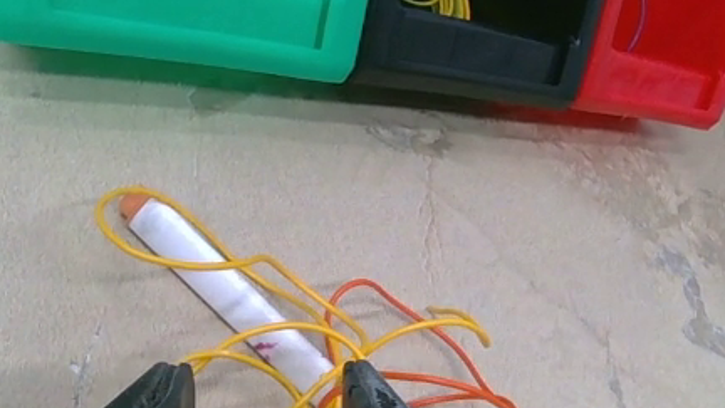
the white paper roll @ (227, 291) distance along gripper axis (centimeters) = 5.3
the white paper roll @ (227, 291) lateral position vs fingertips (centimeters) = left 1.4
